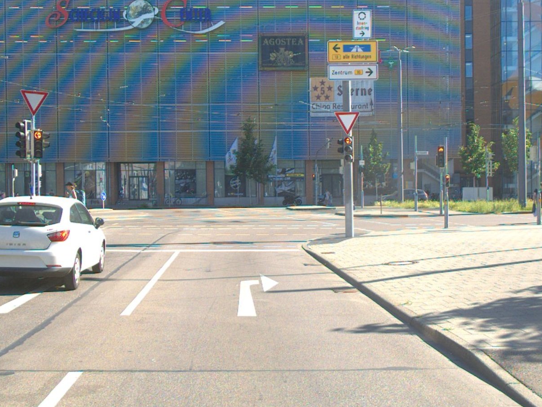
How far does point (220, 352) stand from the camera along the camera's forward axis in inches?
287

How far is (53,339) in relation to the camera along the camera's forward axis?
800cm

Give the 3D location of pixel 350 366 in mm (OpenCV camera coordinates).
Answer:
(739, 1437, 6784)

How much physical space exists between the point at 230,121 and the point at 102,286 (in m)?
66.6

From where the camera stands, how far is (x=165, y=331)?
8418 millimetres

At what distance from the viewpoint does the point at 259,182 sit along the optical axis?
70747 millimetres

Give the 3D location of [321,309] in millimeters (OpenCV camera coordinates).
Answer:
(705, 1399, 10172)

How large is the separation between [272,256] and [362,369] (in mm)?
11673

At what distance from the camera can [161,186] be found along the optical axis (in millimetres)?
78859

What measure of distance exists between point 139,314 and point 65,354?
97.3 inches

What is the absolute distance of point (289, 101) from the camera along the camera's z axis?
7844 centimetres

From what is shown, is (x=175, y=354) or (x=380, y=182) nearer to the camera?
(x=175, y=354)

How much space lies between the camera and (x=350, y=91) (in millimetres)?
78479

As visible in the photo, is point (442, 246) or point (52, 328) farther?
point (442, 246)

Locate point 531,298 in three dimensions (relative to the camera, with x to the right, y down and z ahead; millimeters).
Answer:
(3524, 1224, 9819)

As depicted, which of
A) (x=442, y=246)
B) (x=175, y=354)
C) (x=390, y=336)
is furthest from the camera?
(x=442, y=246)

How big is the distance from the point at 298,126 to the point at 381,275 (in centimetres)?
6588

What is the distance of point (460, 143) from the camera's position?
259 feet

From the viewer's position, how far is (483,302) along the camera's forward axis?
31.9 ft

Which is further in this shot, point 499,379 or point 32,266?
point 32,266

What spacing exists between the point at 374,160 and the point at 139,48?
27838 millimetres

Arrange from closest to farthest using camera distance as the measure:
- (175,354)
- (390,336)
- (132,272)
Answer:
(175,354) → (390,336) → (132,272)

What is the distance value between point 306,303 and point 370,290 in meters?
1.46
